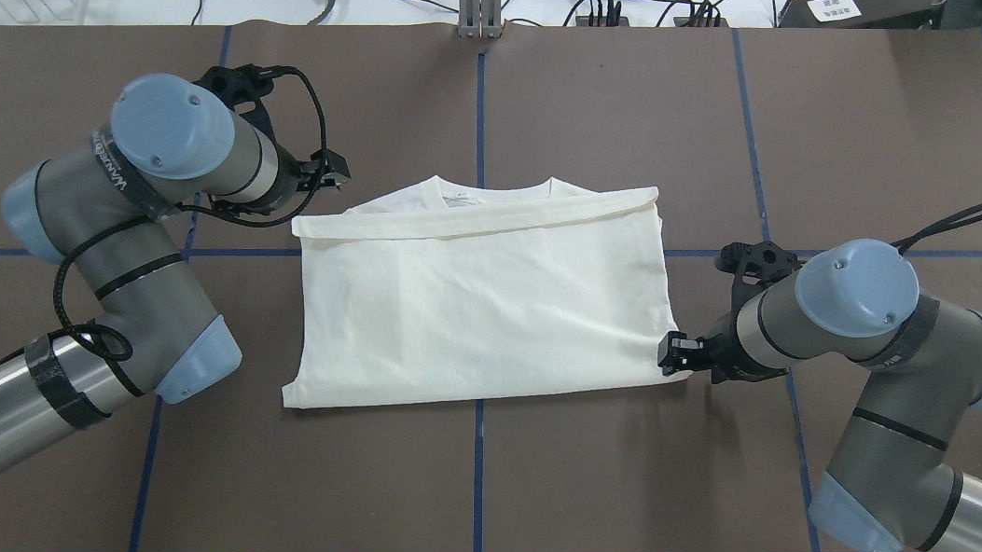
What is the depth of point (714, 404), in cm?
82.6
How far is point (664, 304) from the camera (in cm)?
85.9
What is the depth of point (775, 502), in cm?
78.6
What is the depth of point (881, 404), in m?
0.54
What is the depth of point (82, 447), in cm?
79.7
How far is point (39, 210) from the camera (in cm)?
50.9
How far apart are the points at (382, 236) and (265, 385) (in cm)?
24.9
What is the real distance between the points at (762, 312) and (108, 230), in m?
0.56
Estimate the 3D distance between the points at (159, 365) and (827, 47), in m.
1.05
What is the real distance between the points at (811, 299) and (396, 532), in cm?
51.5
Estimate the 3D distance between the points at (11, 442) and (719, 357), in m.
0.63
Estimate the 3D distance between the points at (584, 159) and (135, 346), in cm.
65.5
